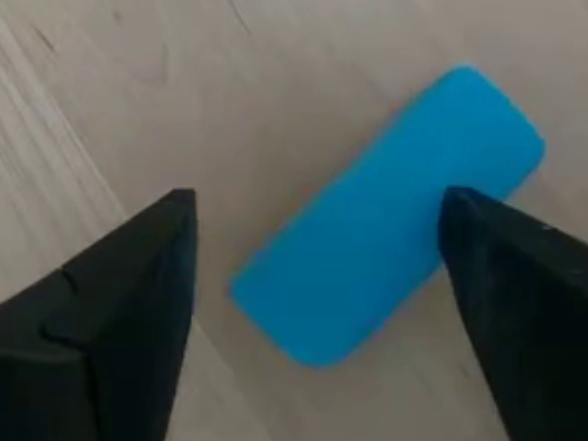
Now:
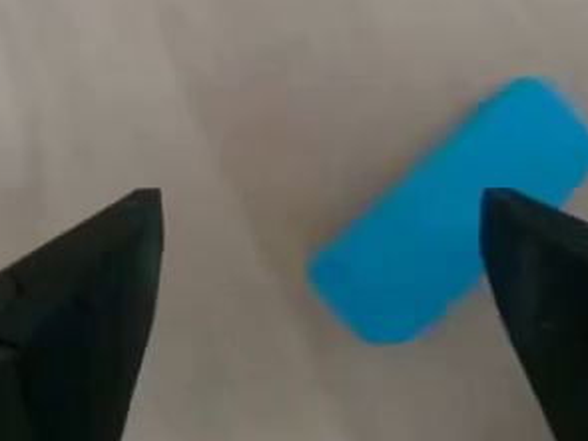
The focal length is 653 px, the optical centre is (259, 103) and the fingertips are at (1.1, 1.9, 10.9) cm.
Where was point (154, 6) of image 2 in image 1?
[24, 35]
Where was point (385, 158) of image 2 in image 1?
[306, 164]
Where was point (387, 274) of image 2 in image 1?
[314, 290]
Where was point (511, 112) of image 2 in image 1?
[446, 104]
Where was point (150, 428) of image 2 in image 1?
out of view
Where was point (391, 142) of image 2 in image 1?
[310, 146]
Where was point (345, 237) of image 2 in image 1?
[269, 252]
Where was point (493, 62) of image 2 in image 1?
[406, 56]
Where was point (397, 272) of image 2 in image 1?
[325, 287]
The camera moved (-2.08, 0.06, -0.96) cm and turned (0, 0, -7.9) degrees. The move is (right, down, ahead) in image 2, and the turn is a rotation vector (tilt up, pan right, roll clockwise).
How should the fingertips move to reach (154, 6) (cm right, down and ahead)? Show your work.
Same point in image 1: (24, 35)
Lens distortion: small
With the camera's turn undone = (24, 35) rotated by (0, 0, 7.9) degrees = (36, 3)
Shift in x = 36 - 154 = -118 px
Pixels from centre = 36 - 259 = -223 px
Depth = (focal length · move right - pixels from centre · move ahead) / shift = (653 · (-2.08) - (-223) · (-0.96)) / (-118) = (-1358.24 - 214.08) / (-118) = -1572.32 / (-118) = 13.3 cm
Right of the camera = (x - centre x) · depth / focal length = (154 - 259) · 13.3 / 653 = -2.1 cm
Down from the camera = (y - centre y) · depth / focal length = (6 - 103) · 13.3 / 653 = -2.0 cm
From the fingertips = (right, down, depth) - fingertips = (-2.1, -2.0, 13.3) - (1.1, 1.9, 10.9) = (-3.2, -3.9, 2.4) cm
Between the fingers? no
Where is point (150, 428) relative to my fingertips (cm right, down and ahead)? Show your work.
Same point in image 1: out of view, so can't triangulate
Estimated depth ≈ 12.9 cm
Right of the camera = (x - centre x) · depth / focal length = (150 - 259) · 12.9 / 653 = -2.2 cm
Down from the camera = (y - centre y) · depth / focal length = (428 - 103) · 12.9 / 653 = 6.4 cm
From the fingertips = (right, down, depth) - fingertips = (-2.2, 6.4, 12.9) - (1.1, 1.9, 10.9) = (-3.3, 4.5, 2.0) cm
Between the fingers? no
